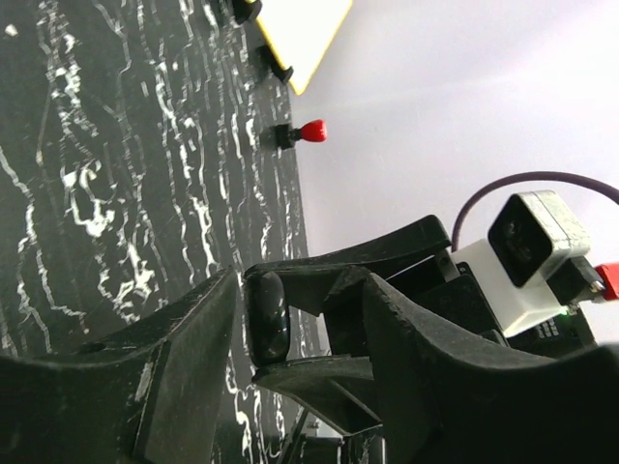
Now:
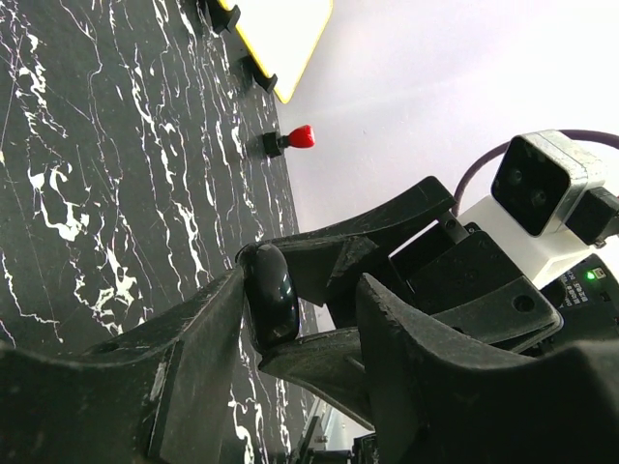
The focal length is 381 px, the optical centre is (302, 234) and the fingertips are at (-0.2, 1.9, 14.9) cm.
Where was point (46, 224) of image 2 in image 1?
[76, 221]
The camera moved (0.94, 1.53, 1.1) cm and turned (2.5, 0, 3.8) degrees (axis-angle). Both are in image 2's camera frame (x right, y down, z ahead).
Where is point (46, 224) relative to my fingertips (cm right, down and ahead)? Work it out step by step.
In image 1: (76, 221)
Lens distortion: small
Corrected for the turn = (76, 221) rotated by (-2.5, 0, -3.8) degrees = (76, 253)
Disparity in x = 76 - 46 = 30 px
Pixels from centre = 76 - 302 = -226 px
Depth = (focal length · move right - pixels from centre · move ahead) / disparity = (381 · 0.94 - (-226) · 1.1) / 30 = (358.14 - (-248.6)) / 30 = 606.74 / 30 = 20.2 cm
Right of the camera ≈ -13.8 cm
Down from the camera ≈ -0.5 cm
Offset = (right, down, depth) - fingertips = (-13.8, -0.5, 20.2) - (-0.2, 1.9, 14.9) = (-13.6, -2.4, 5.3) cm
Would the fingertips close on that exact spot? no
